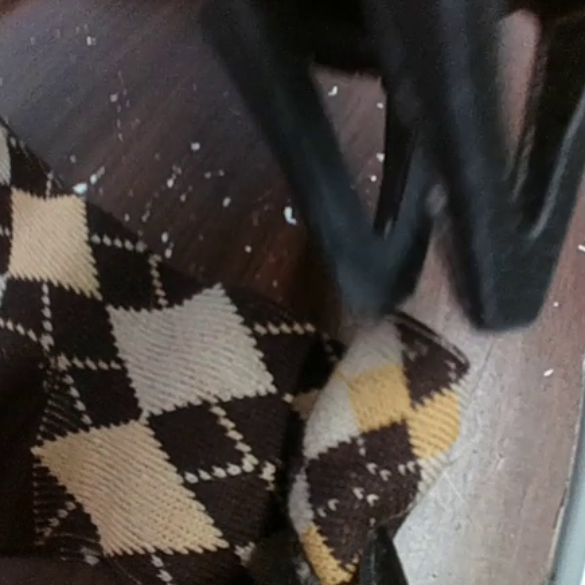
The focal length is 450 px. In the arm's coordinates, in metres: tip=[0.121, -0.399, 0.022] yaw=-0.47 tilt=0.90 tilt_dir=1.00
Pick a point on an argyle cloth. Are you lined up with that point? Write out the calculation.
Argyle cloth: pixel (124, 412)
Where the gripper would land if lowered straight down: (332, 543)
Gap right in the image ≈ -0.051 m
Gap up in the image ≈ 0.028 m
Image right, in the arm's axes = (cos(yaw), sin(yaw)) = (cos(-0.47), sin(-0.47)) = (0.892, -0.453)
Image up, in the arm's axes = (-sin(yaw), cos(yaw)) = (0.453, 0.892)
Move = gap right × image right + gap up × image up = -0.051 × (0.892, -0.453) + 0.028 × (0.453, 0.892) = (-0.033, 0.048) m
New position = tip + move = (0.121, -0.399) + (-0.033, 0.048) = (0.088, -0.351) m
Distance to move = √((-0.033)² + 0.048²) = 0.058 m
Lined up (within 0.02 m)? 0.058 ≥ 0.02, so no
